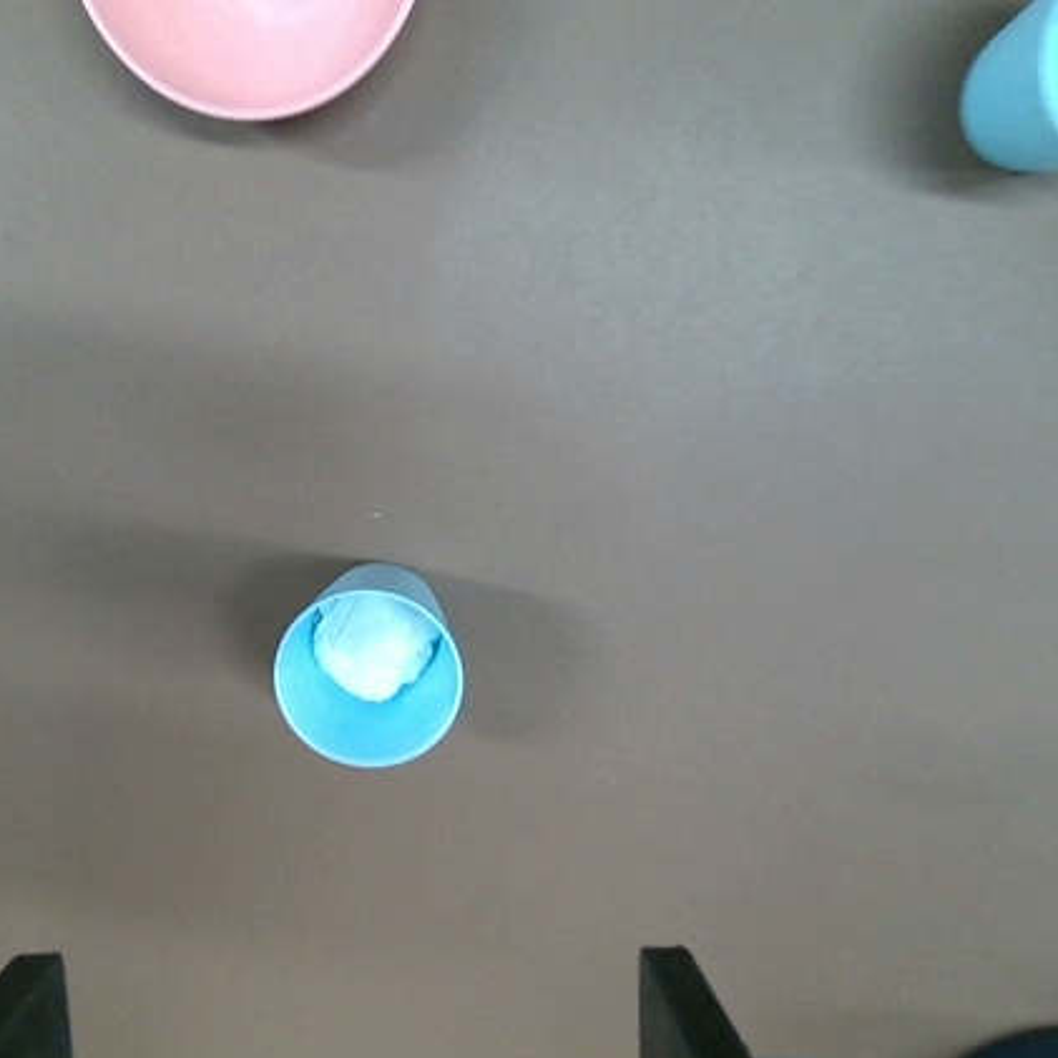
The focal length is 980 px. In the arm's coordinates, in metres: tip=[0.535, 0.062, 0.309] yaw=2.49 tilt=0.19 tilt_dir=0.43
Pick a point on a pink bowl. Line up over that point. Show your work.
Pink bowl: pixel (245, 61)
Where the gripper would land: (449, 551)
Error right in the picture: about -0.079 m
Error up in the picture: about 0.206 m
Picture right, in the arm's axes = (cos(yaw), sin(yaw)) = (cos(2.49), sin(2.49)) = (-0.795, 0.606)
Picture up, in the arm's axes = (-sin(yaw), cos(yaw)) = (-0.606, -0.795)
Move = error right * picture right + error up * picture up = -0.079 * (-0.795, 0.606) + 0.206 * (-0.606, -0.795) = (-0.062, -0.212) m
Goal = tip + move = (0.535, 0.062) + (-0.062, -0.212) = (0.473, -0.150) m
Length of the move = sqrt((-0.062)^2 + (-0.212)^2) = 0.221 m
Lined up before moving (within 0.02 m)? 0.221 >= 0.02, so no
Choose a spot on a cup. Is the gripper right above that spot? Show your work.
Cup: pixel (350, 730)
Where the gripper would land: (449, 551)
Error right in the picture: about -0.042 m
Error up in the picture: about -0.071 m
Picture right, in the arm's axes = (cos(yaw), sin(yaw)) = (cos(2.49), sin(2.49)) = (-0.795, 0.606)
Picture up, in the arm's axes = (-sin(yaw), cos(yaw)) = (-0.606, -0.795)
Move = error right * picture right + error up * picture up = -0.042 * (-0.795, 0.606) + (-0.071) * (-0.606, -0.795) = (0.076, 0.031) m
Goal = tip + move = (0.535, 0.062) + (0.076, 0.031) = (0.611, 0.093) m
Length of the move = sqrt(0.076^2 + 0.031^2) = 0.082 m
Lined up (within 0.02 m)? 0.082 >= 0.02, so no
